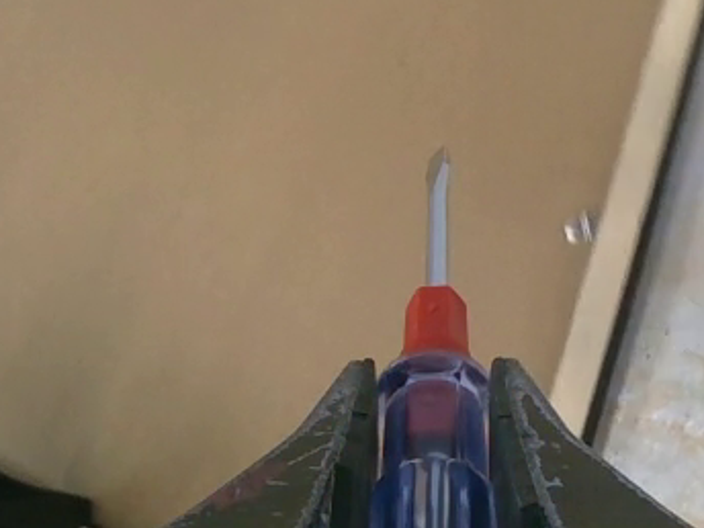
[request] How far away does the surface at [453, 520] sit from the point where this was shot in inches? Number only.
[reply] 4.8
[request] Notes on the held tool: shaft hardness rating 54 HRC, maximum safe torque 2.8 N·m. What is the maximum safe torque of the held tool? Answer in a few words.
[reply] 2.8 N·m
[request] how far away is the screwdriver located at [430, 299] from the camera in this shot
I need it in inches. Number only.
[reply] 6.5
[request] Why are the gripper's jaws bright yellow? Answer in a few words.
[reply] They aren't yellow; they're dark.
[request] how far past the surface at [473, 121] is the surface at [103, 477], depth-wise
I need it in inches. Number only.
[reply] 3.0
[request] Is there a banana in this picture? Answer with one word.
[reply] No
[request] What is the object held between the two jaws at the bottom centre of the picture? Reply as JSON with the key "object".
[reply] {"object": "screwdriver"}
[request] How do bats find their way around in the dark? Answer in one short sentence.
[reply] Many bats make high-pitched calls and listen for the echoes.
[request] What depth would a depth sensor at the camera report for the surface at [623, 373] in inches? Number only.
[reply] 12.9
